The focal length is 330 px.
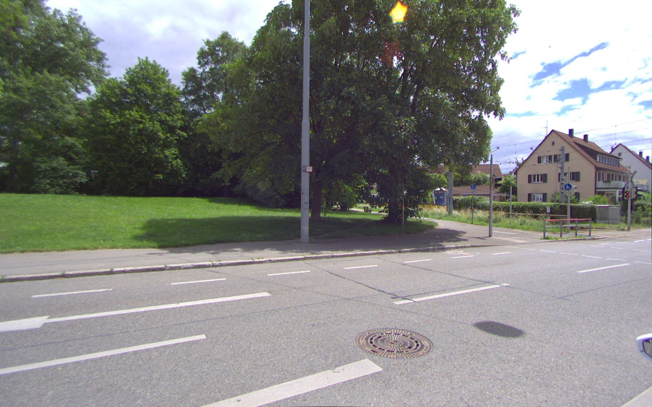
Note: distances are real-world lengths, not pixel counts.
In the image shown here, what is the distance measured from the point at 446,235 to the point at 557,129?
49151 millimetres

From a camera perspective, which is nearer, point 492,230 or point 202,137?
point 492,230

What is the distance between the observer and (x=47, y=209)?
58.0 ft

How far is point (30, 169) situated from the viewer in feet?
118

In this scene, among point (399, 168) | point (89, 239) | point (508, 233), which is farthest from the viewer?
point (508, 233)

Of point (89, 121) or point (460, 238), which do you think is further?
point (89, 121)

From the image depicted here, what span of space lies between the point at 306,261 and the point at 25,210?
53.8 ft

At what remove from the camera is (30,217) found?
14.8 metres

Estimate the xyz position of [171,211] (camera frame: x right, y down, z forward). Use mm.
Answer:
(-9511, 326, 20251)

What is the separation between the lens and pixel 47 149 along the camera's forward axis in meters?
40.2

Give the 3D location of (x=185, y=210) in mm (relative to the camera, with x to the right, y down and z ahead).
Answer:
(-9810, 280, 23000)

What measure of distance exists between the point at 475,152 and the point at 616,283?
12.5m

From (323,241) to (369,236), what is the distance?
2.82 m

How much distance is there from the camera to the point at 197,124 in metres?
17.3

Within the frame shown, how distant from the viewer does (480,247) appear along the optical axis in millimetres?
12532

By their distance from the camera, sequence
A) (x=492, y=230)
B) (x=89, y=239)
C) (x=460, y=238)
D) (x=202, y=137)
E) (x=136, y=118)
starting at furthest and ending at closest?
(x=202, y=137)
(x=136, y=118)
(x=492, y=230)
(x=460, y=238)
(x=89, y=239)

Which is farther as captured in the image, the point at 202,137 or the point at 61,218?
the point at 202,137

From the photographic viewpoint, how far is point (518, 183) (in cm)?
5468

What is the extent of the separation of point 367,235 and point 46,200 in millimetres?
21972

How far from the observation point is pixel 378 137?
12177 mm

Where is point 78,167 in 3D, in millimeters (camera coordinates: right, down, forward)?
(-28423, -4223, 38044)

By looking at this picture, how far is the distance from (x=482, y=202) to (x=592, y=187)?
56.8 ft

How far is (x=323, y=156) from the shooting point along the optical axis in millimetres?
16267
